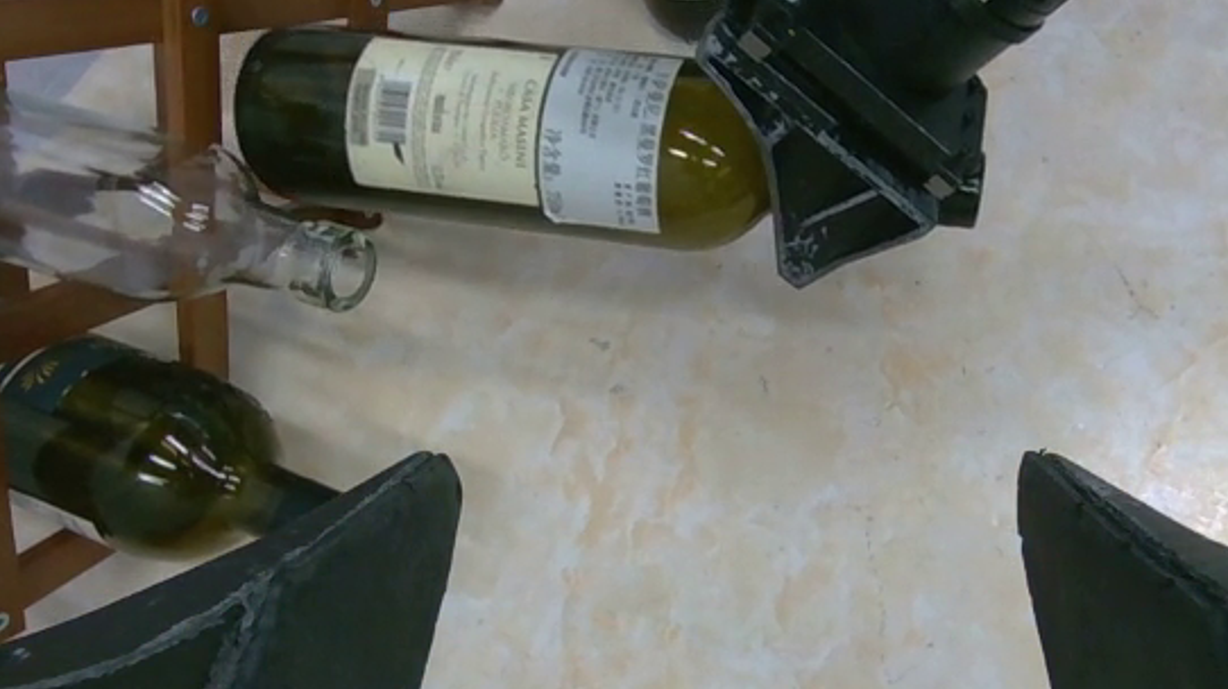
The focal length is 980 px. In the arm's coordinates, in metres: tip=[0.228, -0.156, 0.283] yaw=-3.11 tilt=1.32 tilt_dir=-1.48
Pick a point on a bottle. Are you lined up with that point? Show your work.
Bottle: at (578, 143)
Where the gripper would land if lowered straight down: (872, 687)
Error right in the image ≈ -0.085 m
Error up in the image ≈ 0.175 m
Image right, in the arm's axes = (cos(yaw), sin(yaw)) = (cos(-3.11), sin(-3.11)) = (-1.000, -0.032)
Image up, in the arm's axes = (-sin(yaw), cos(yaw)) = (0.032, -1.000)
Move = error right * image right + error up * image up = -0.085 * (-1.000, -0.032) + 0.175 * (0.032, -1.000) = (0.091, -0.172) m
Goal = tip + move = (0.228, -0.156) + (0.091, -0.172) = (0.319, -0.328) m
Distance to move = sqrt(0.091^2 + (-0.172)^2) = 0.195 m
Lined up (within 0.02 m)? 0.195 >= 0.02, so no
